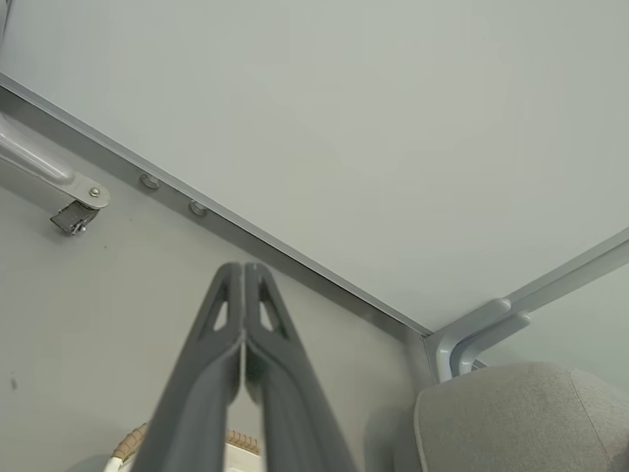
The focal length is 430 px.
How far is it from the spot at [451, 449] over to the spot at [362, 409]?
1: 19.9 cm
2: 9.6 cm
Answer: 1
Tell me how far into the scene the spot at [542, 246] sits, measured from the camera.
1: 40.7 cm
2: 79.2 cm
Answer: 2
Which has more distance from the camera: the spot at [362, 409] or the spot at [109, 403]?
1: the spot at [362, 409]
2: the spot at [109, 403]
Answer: 1
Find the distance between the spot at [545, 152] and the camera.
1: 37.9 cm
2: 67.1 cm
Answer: 2
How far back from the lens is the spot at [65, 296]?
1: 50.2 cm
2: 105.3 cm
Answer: 1
